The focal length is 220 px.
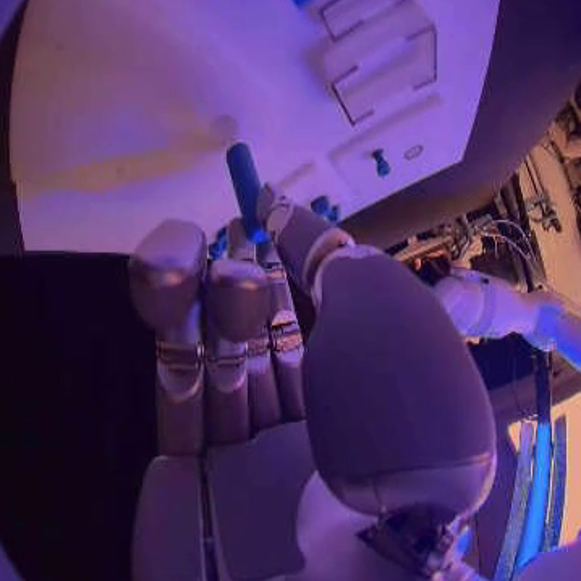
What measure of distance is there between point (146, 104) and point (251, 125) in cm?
6.9

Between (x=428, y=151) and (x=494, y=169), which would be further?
(x=494, y=169)

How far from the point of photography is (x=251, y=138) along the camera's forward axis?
14.3 centimetres

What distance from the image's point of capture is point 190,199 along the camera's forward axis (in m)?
0.182

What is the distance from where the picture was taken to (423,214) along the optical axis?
0.435 meters

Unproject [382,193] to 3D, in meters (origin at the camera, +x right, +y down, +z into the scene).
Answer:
(0.131, -0.114, 0.285)

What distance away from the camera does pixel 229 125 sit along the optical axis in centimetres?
12.6

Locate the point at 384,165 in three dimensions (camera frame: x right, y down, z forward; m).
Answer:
(0.086, -0.094, 0.179)

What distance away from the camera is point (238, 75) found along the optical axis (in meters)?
0.096

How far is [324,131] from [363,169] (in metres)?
0.078

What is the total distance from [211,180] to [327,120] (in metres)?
0.101

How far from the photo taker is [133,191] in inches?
5.53

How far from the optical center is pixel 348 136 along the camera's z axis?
6.47 inches

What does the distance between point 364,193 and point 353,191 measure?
24 millimetres

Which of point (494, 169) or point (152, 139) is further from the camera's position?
point (494, 169)

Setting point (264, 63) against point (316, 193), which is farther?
point (316, 193)

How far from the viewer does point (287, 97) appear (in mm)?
119
